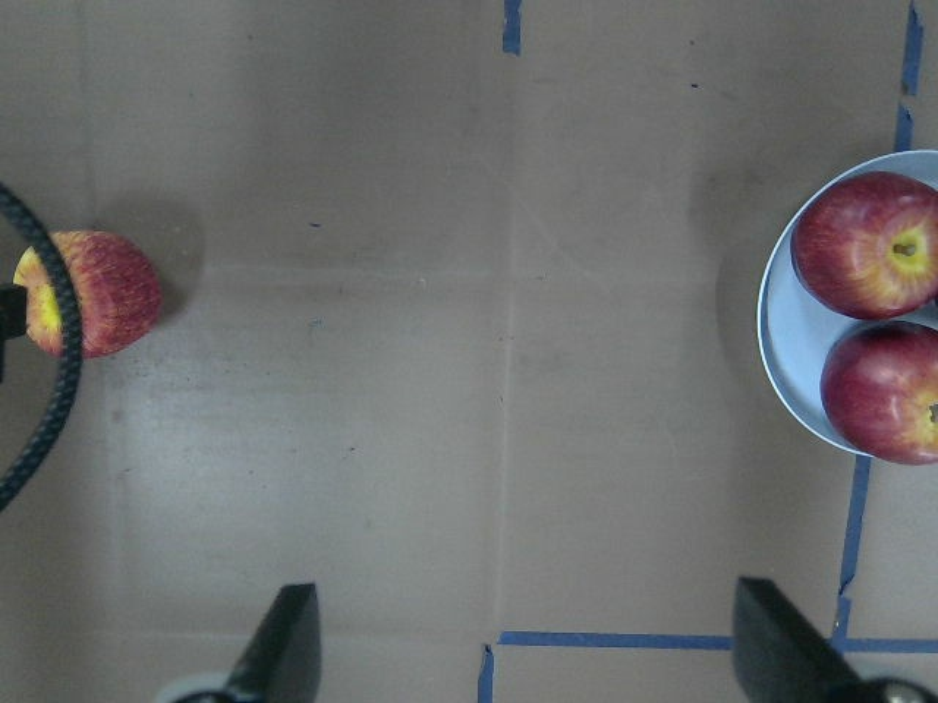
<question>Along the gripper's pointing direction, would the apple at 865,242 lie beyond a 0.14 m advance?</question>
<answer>yes</answer>
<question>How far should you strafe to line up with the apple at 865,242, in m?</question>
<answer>right 0.185 m</answer>
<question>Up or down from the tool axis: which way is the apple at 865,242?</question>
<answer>up</answer>
